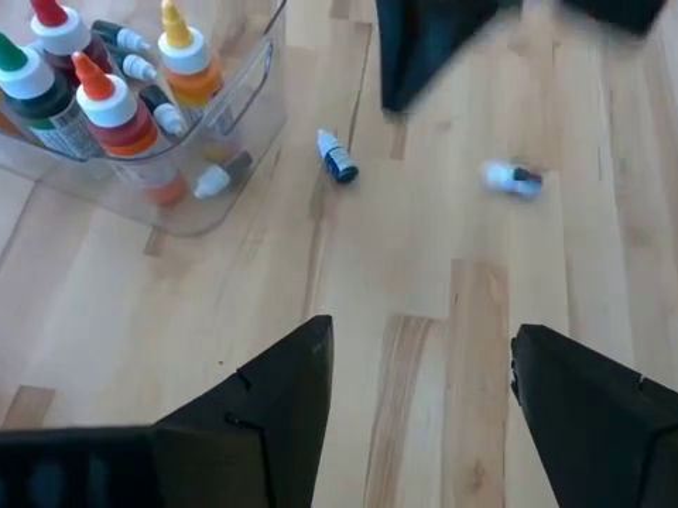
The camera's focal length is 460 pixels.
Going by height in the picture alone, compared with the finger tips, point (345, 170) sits higher.
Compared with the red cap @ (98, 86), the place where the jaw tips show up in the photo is lower.
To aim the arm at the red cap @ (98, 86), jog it 176 mm left and 60 mm up.
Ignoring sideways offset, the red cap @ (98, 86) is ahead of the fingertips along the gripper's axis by 179 mm.
